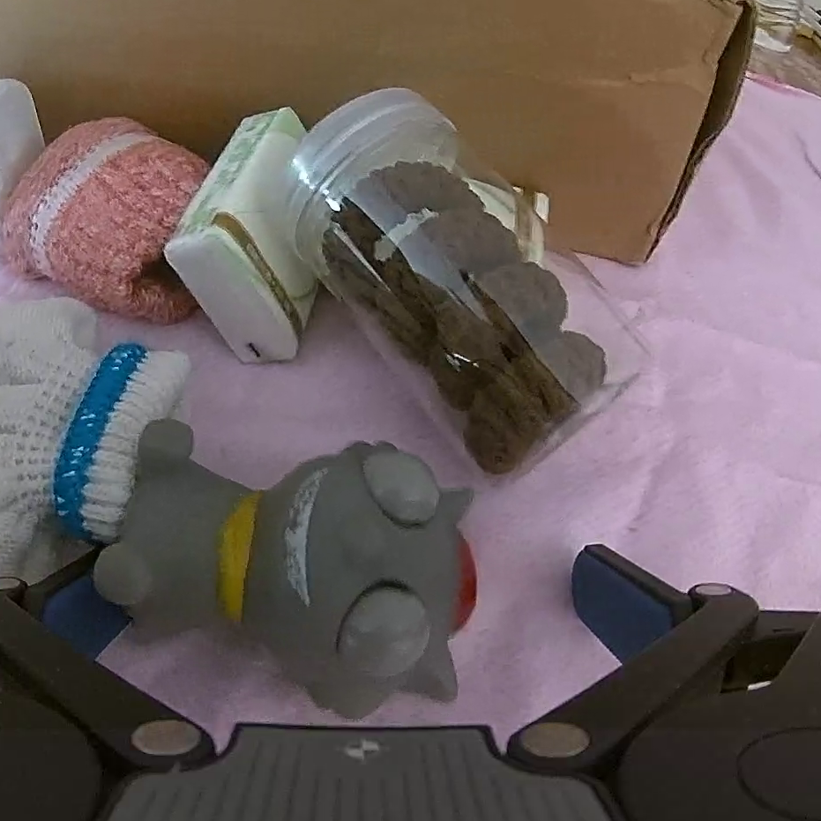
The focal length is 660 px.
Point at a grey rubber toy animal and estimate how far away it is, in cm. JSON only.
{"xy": [314, 568], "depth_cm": 11.2}
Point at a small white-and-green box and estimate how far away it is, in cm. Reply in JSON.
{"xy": [252, 233], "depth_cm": 15.7}
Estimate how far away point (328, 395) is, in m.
0.177
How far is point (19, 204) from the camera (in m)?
0.187
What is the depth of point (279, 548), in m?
0.113
